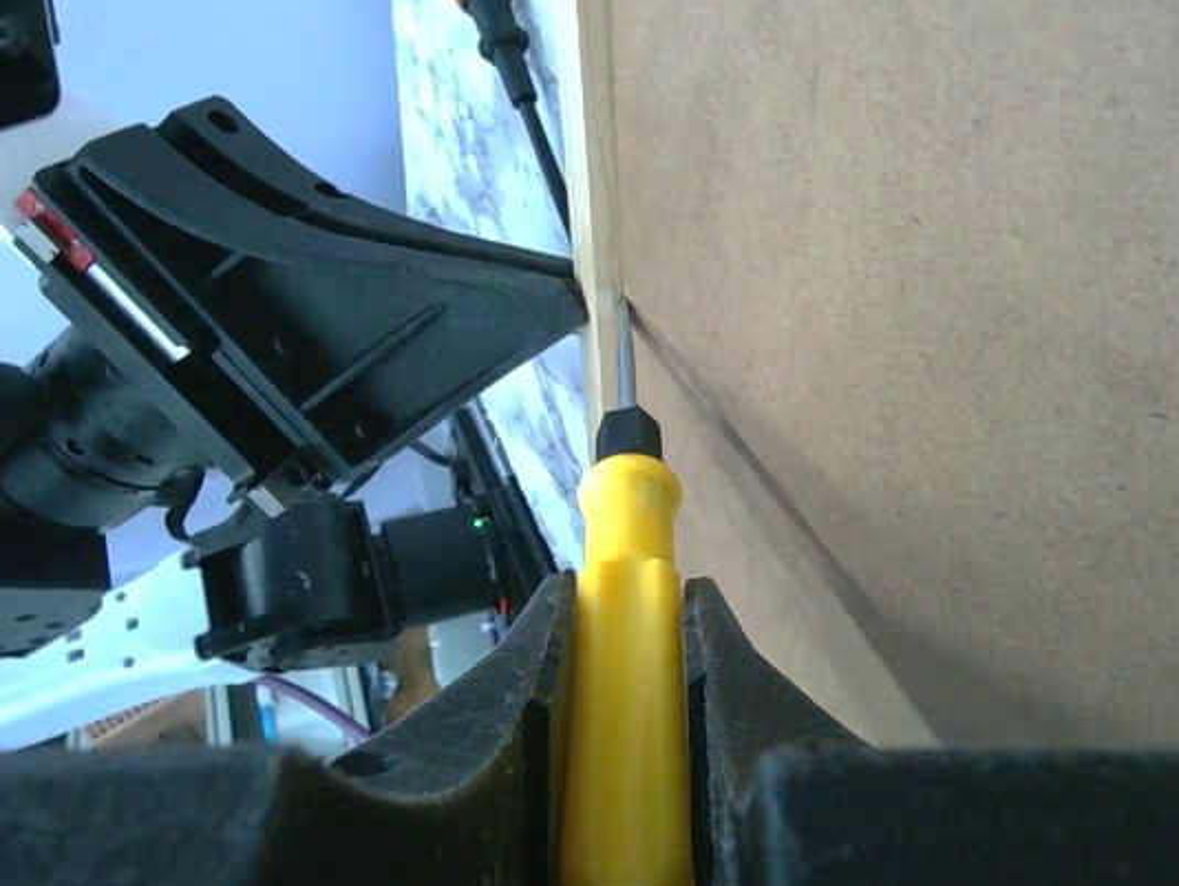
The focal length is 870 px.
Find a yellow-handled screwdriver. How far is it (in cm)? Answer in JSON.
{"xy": [623, 871], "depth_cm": 9.5}
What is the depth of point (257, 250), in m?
0.202
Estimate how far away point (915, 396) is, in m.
0.115
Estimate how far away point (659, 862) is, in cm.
9.5
